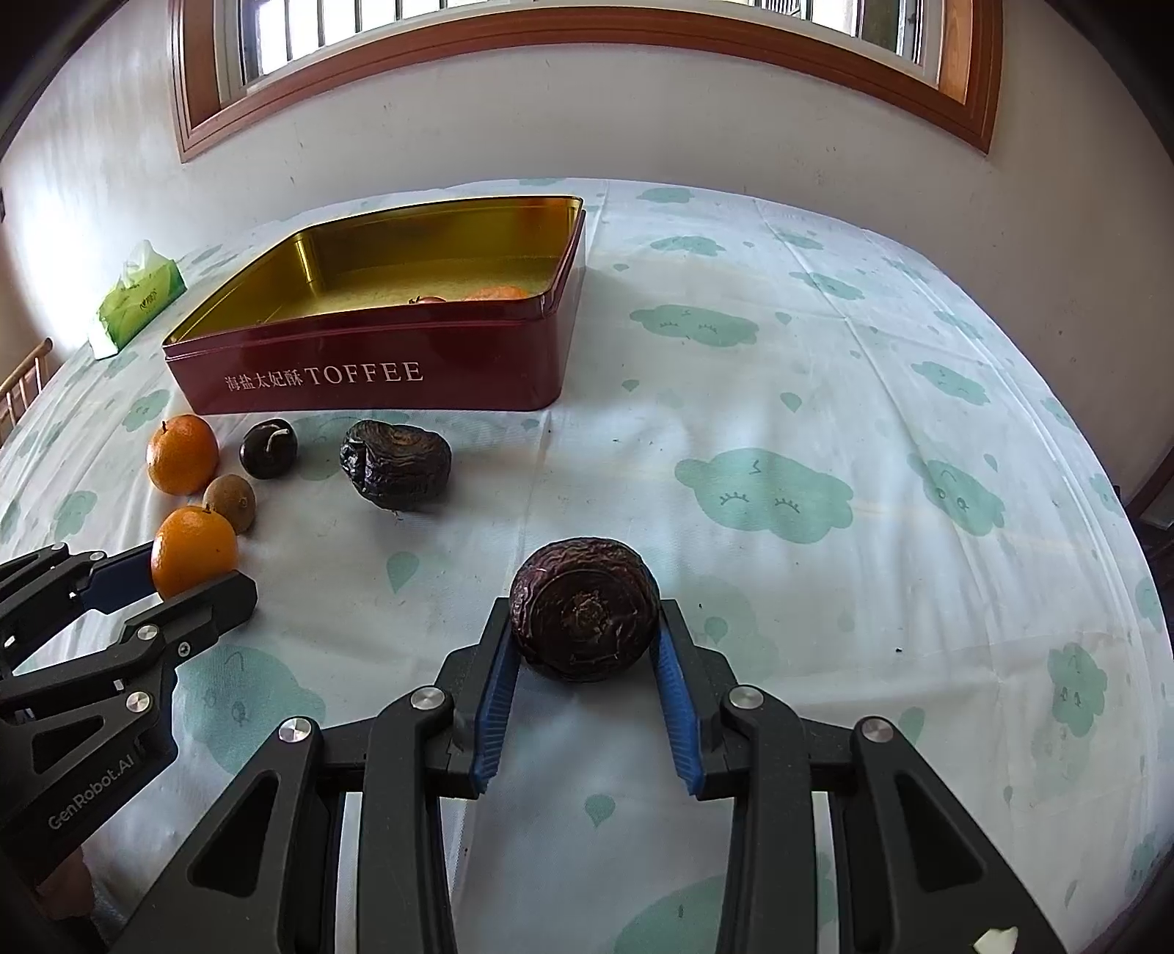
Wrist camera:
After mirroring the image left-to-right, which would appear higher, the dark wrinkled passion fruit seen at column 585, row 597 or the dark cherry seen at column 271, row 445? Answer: The dark cherry.
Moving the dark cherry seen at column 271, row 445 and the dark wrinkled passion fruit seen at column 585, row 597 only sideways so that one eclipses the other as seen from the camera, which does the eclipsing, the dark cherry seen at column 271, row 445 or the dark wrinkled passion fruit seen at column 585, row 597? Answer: The dark wrinkled passion fruit.
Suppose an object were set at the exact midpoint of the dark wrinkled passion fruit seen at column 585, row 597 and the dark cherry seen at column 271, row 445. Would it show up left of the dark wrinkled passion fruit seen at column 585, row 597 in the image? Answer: Yes.
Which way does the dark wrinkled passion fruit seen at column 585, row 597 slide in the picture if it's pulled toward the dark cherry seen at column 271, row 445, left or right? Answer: Left.
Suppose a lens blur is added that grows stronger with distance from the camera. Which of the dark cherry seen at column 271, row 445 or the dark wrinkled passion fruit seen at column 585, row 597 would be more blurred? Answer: The dark cherry.
